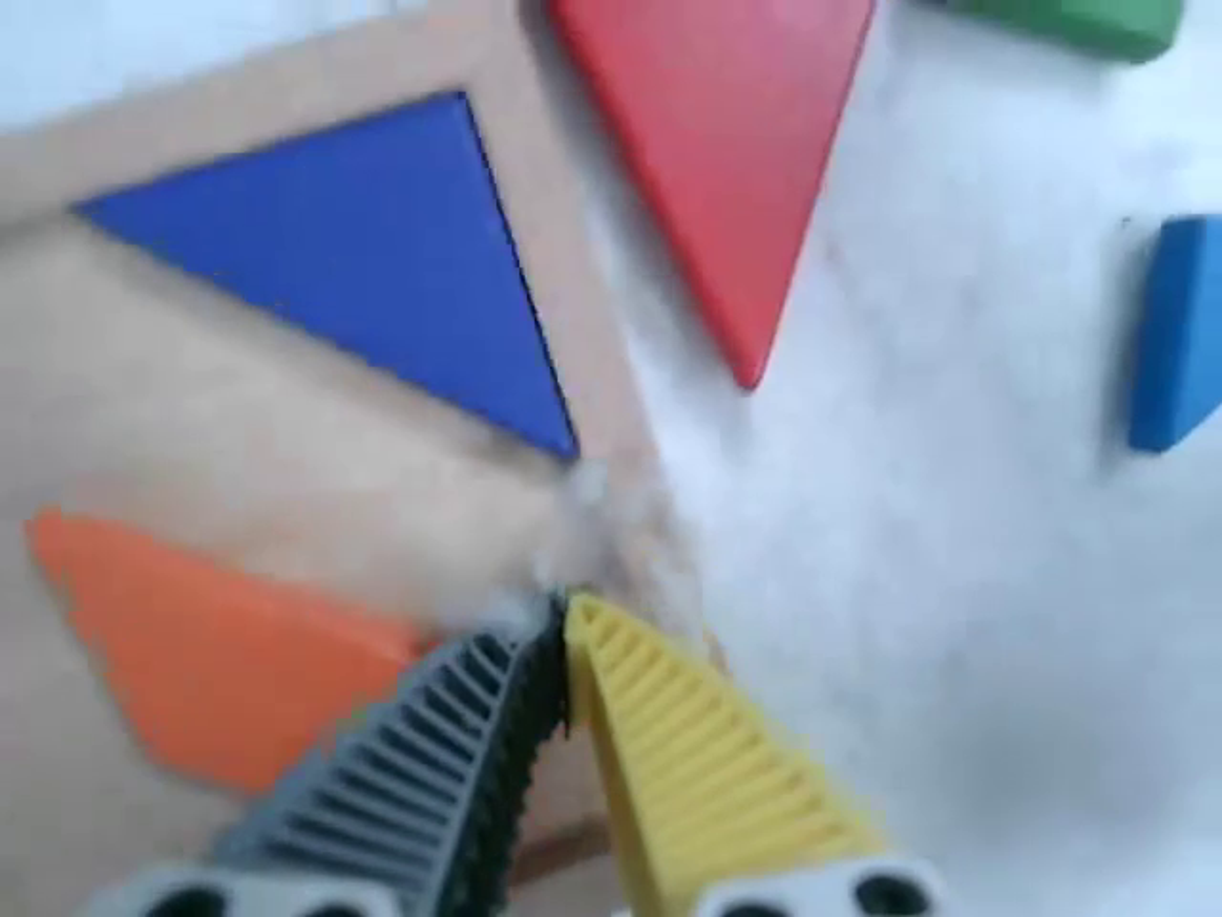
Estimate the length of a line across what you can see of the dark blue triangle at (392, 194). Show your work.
True span: about 3.4 cm
Opposite edges: (322, 337), (442, 94)
Span in pixels = sqrt((442 - 322)^2 + (337 - 94)^2) = 271 px
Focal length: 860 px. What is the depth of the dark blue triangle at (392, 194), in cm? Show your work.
Depth = focal length * true span / span in pixels = 860 * 3.4 / 271 = 10.8 cm
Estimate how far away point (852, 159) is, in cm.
12.2
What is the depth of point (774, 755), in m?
0.093
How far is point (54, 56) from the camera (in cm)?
10.8
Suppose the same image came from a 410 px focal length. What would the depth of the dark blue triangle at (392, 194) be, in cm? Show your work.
Depth = focal length * true span / span in pixels = 410 * 3.4 / 271 = 5.1 cm
